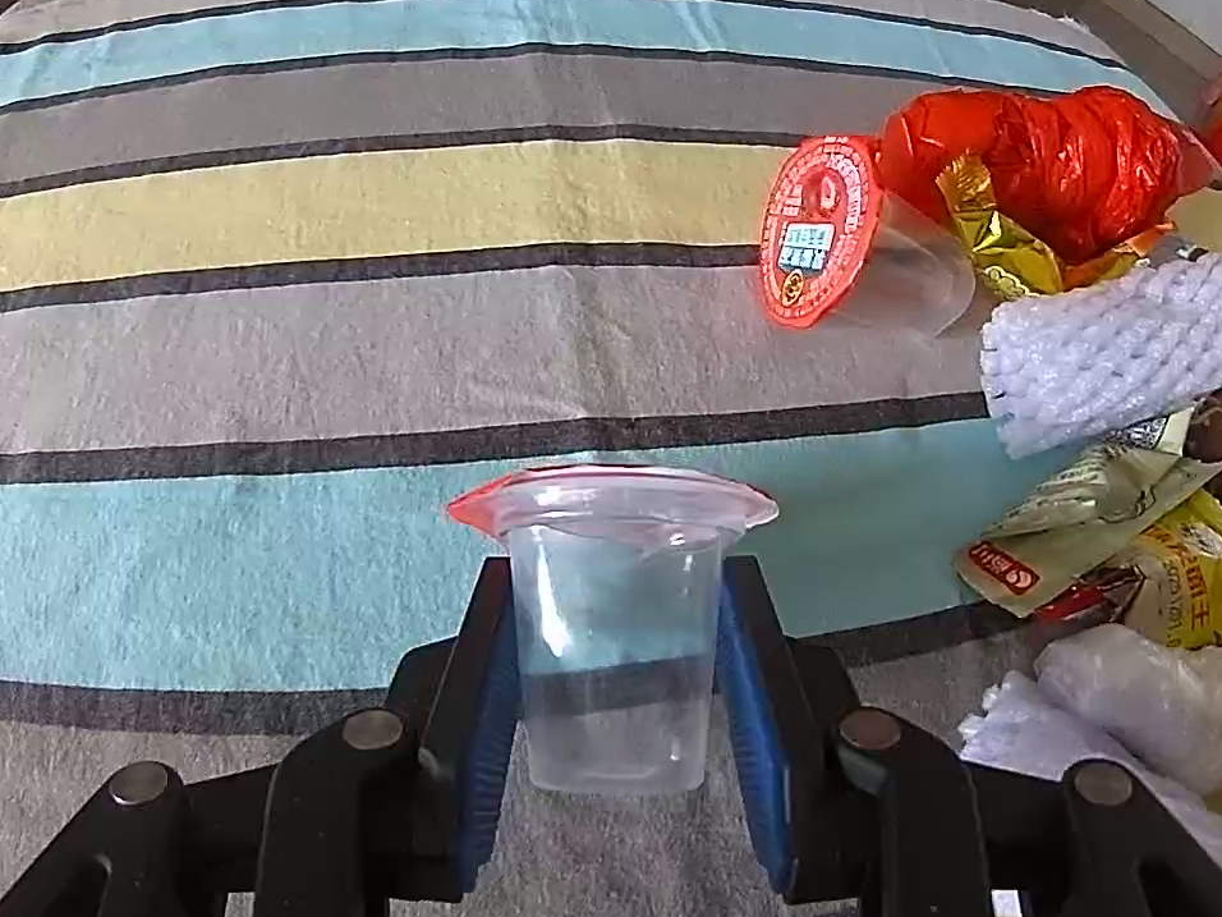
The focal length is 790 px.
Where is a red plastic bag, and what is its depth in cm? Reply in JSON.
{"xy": [1084, 170], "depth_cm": 19.3}
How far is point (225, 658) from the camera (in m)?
0.119
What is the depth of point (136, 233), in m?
0.178
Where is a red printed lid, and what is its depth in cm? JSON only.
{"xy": [822, 216], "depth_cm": 16.9}
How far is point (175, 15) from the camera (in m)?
0.250
